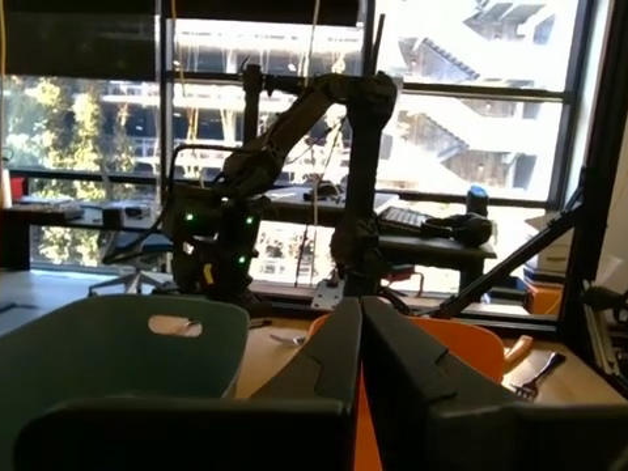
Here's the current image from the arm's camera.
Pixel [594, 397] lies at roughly 1.8 feet from the camera.
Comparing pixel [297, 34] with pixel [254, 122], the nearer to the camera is pixel [254, 122].
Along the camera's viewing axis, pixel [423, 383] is 0.2 feet out.
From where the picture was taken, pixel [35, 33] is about 10.1 feet away.
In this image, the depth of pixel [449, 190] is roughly 10.9 feet.
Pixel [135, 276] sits 10.1 feet from the camera.
